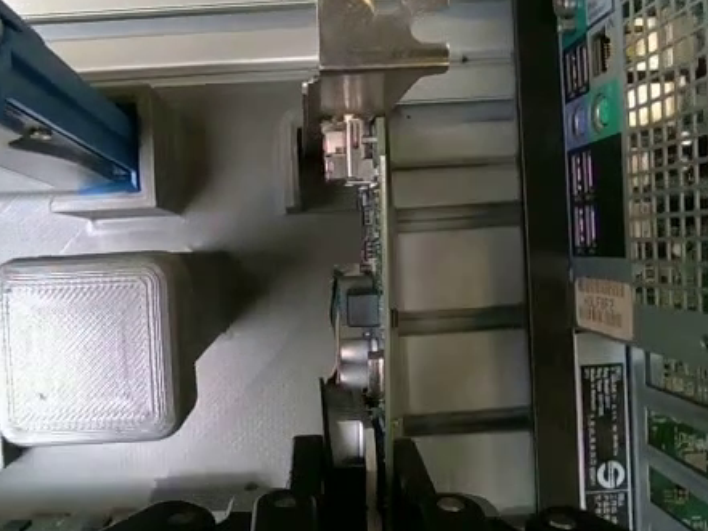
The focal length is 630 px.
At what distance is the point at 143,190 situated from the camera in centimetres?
19.8

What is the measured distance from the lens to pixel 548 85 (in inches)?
9.17

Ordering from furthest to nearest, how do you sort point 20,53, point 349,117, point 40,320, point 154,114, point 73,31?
point 73,31 > point 154,114 > point 349,117 > point 20,53 > point 40,320

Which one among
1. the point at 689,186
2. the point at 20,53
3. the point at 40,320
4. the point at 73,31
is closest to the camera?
the point at 40,320

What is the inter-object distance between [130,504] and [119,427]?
16.1cm

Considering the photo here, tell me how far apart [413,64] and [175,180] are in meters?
0.129

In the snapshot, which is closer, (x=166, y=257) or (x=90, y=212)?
(x=166, y=257)

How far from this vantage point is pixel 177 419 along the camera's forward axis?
0.328 feet

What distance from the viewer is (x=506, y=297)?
0.819 ft

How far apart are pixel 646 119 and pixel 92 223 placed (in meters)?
0.189

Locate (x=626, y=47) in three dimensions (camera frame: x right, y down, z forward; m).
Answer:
(0.080, -0.064, 0.191)

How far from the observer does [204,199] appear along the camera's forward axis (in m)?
0.237

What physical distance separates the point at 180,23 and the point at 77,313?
0.175 m

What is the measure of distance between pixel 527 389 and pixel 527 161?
0.087 metres

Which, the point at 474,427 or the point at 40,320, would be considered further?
the point at 474,427

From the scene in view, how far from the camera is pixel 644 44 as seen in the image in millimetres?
182

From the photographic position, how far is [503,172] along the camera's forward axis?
0.817ft

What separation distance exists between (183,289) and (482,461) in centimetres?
17.9

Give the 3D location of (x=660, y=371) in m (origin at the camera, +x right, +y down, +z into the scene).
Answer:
(0.105, 0.036, 0.224)

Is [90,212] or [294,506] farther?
[90,212]

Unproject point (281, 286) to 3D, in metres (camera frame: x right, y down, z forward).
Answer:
(-0.028, 0.008, 0.240)

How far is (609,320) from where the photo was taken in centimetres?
21.0

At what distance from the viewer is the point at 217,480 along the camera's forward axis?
9.37 inches
